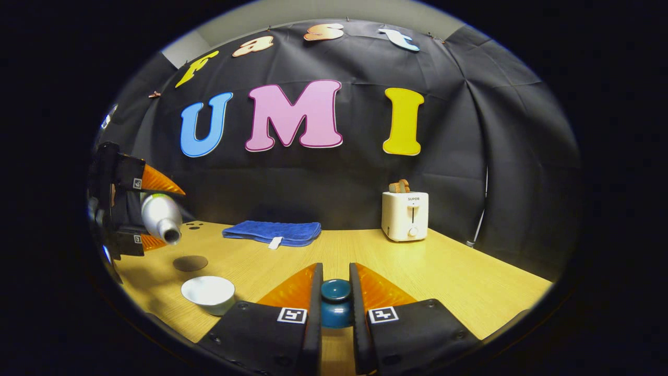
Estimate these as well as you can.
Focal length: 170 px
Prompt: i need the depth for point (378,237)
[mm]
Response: That's 567 millimetres.

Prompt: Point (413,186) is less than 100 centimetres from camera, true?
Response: Yes.

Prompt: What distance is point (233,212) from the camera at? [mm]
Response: The depth is 653 millimetres.

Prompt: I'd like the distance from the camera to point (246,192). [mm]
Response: Maybe 628 millimetres.

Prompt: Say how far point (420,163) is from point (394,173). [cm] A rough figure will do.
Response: About 12 centimetres.

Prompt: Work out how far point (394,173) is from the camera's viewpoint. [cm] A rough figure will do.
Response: Close to 63 centimetres.

